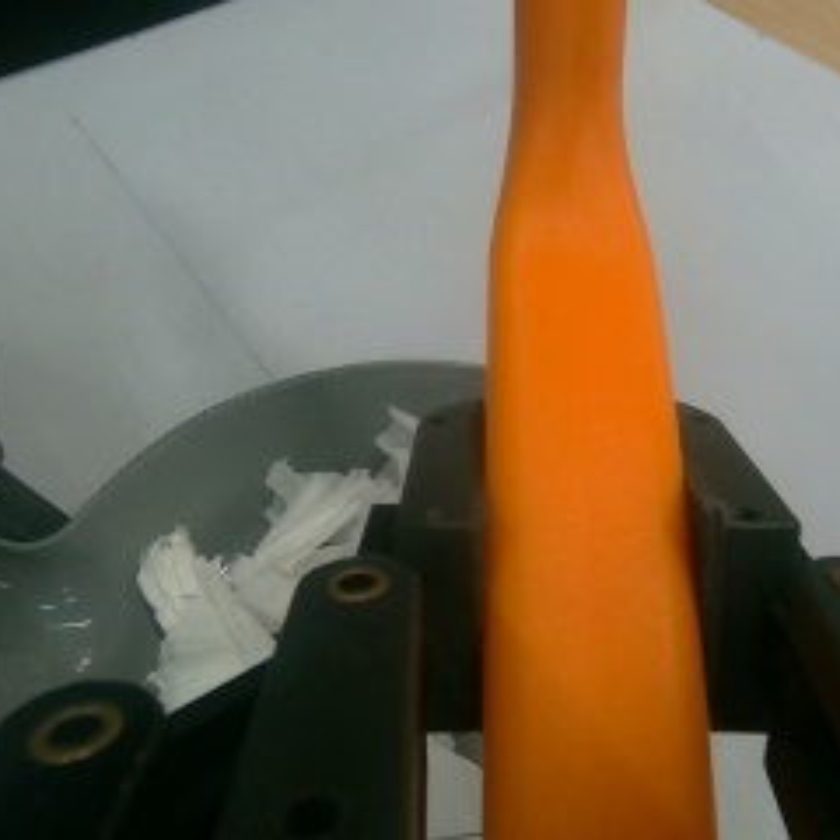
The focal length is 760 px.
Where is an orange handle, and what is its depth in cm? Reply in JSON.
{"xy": [596, 708], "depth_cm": 7.4}
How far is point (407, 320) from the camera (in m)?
0.272
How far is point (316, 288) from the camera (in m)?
0.281
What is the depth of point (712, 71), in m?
0.358
